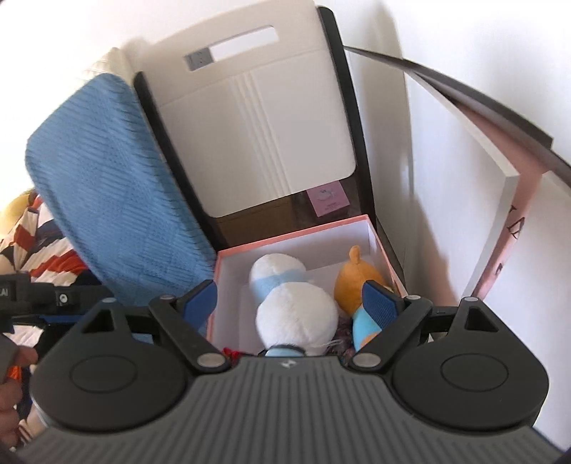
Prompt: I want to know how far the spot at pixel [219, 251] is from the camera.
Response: 18 inches.

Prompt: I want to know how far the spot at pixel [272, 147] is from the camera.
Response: 14 inches.

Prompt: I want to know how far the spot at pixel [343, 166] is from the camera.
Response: 15 inches.

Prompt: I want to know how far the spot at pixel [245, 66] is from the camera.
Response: 11 inches.

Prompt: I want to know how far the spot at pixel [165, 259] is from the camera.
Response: 17 inches.

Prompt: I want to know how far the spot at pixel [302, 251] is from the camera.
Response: 19 inches.

